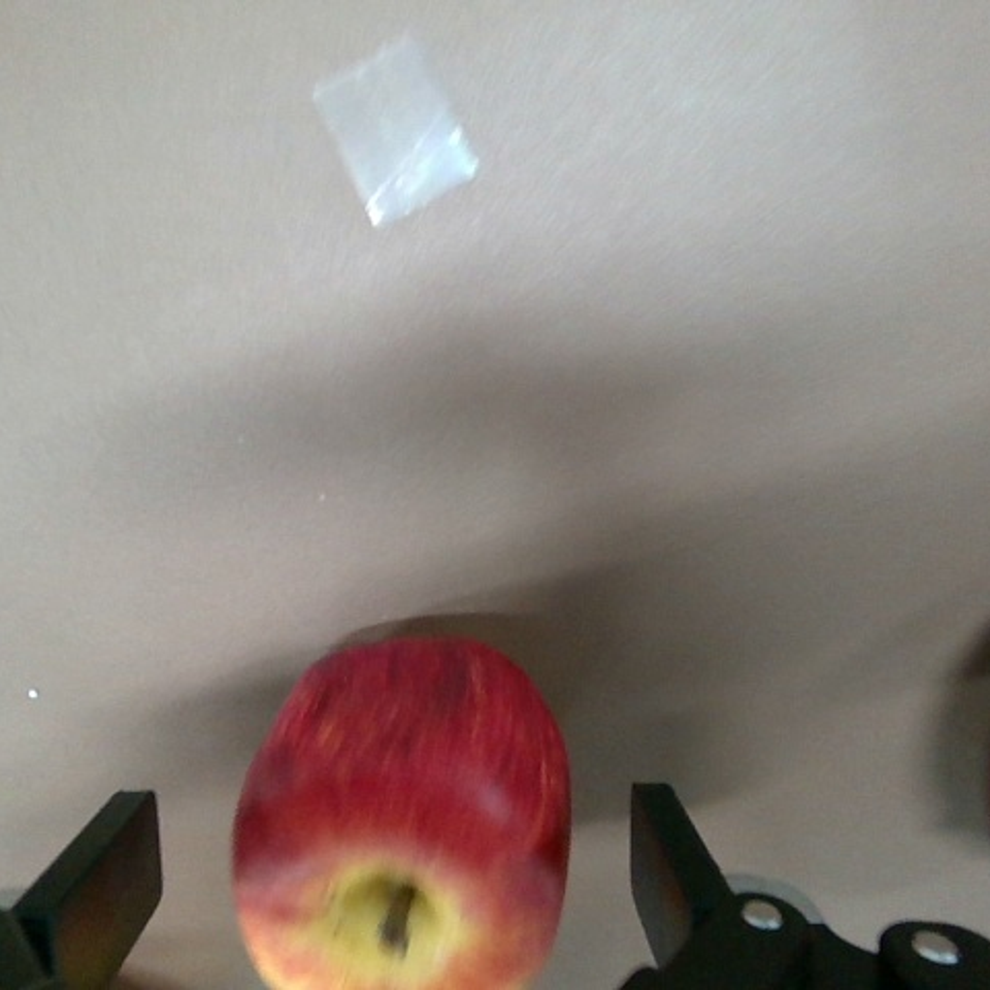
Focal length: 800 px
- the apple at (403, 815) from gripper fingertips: 35 millimetres
